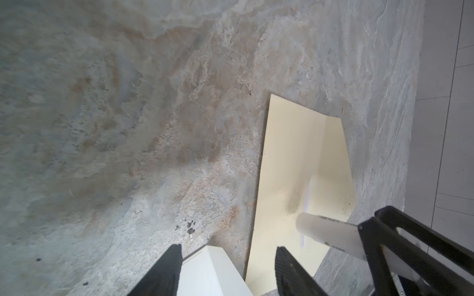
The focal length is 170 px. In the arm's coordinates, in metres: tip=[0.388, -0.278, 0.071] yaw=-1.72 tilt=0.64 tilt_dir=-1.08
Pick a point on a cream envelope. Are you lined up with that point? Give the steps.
Cream envelope: pixel (305, 170)
Where the gripper would land if lowered vertically: (191, 212)
Gap right in the picture ≈ 0.151 m
Gap up in the picture ≈ 0.023 m
Picture right, in the arm's axes = (cos(yaw), sin(yaw)) = (cos(-1.72), sin(-1.72)) = (-0.149, -0.989)
Picture up, in the arm's axes = (-sin(yaw), cos(yaw)) = (0.989, -0.149)
Move = gap right * picture right + gap up * picture up = 0.151 * (-0.149, -0.989) + 0.023 * (0.989, -0.149) = (0.000, -0.153) m
New position = tip + move = (0.388, -0.278) + (0.000, -0.153) = (0.388, -0.431) m
Distance to move = sqrt(0.000^2 + (-0.153)^2) = 0.153 m
Lined up (within 0.02 m)? 0.153 >= 0.02, so no
